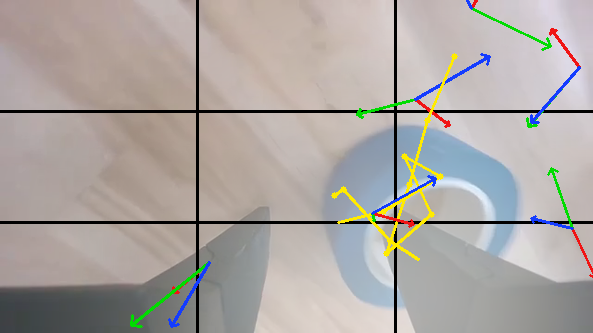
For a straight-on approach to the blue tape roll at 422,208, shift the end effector 35 millimeters to the right and 2 millimeters up.
